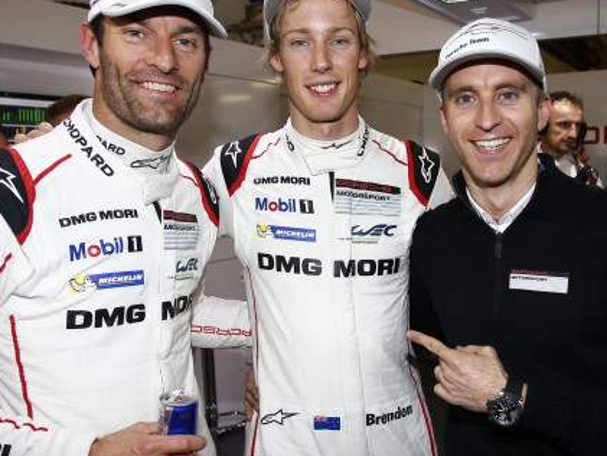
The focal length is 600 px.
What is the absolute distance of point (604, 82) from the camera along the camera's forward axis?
6.21 meters

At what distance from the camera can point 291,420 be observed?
161 centimetres

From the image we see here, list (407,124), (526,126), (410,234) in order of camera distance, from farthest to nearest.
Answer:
(407,124) → (410,234) → (526,126)

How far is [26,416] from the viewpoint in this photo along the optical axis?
119 cm

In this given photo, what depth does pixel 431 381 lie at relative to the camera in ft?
16.9

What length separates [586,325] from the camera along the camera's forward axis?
1276 mm

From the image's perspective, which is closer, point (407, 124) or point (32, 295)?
point (32, 295)

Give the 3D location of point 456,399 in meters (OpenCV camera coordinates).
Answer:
(0.32, 0.36, 1.27)

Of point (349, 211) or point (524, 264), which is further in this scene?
point (349, 211)

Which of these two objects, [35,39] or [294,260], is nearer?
[294,260]

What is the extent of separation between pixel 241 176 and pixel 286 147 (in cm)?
16

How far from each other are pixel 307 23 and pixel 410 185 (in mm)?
542

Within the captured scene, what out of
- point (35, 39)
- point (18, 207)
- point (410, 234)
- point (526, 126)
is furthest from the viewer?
point (35, 39)

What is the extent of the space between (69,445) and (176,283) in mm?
418

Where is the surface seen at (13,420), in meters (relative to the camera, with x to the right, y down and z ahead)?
(-0.54, 0.36, 1.11)

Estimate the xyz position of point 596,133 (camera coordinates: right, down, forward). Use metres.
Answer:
(3.03, -0.98, 6.30)

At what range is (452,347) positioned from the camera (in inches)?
58.1

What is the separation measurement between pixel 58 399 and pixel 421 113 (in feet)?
23.3

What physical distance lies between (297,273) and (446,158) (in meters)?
6.40

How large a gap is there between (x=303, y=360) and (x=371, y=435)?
0.27m

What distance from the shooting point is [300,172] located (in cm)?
169

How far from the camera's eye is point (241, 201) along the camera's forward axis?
173 centimetres

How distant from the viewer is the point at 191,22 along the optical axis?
1.40 m
